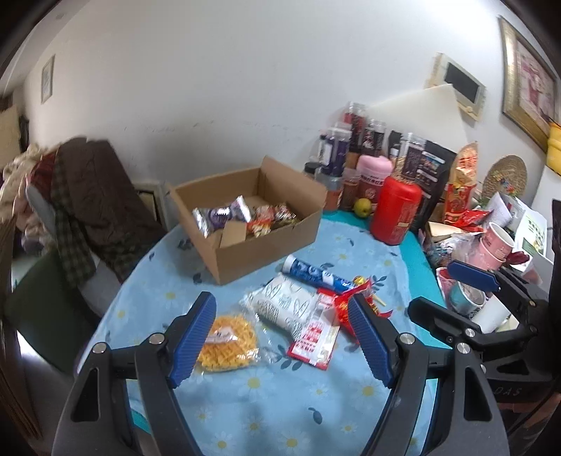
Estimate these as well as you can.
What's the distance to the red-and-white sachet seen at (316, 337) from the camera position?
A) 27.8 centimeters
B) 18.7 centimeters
A
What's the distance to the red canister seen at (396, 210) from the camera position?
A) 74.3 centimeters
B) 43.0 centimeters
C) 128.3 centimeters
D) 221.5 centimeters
B
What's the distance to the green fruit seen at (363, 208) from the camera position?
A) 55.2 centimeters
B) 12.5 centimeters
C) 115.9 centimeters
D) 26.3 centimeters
A
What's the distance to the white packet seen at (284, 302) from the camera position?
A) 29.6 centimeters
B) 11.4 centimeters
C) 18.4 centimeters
A
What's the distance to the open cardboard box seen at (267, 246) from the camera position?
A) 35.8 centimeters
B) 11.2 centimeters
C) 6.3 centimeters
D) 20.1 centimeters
A
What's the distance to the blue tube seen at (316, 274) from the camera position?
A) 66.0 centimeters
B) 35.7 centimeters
B
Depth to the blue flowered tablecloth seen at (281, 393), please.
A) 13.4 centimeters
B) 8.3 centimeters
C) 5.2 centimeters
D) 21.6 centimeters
D
